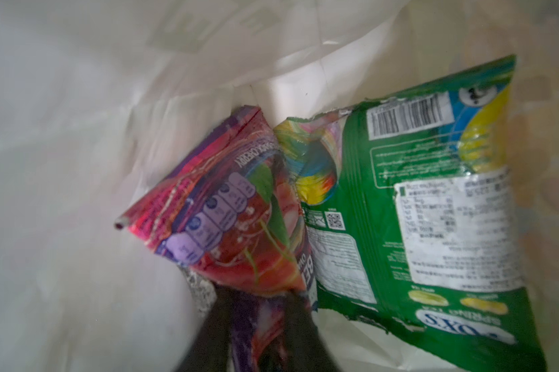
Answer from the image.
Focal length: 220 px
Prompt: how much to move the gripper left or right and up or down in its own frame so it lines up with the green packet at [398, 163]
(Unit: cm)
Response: right: 7.1, up: 4.1

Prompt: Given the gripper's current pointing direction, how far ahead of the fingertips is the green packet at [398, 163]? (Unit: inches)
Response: 1.5

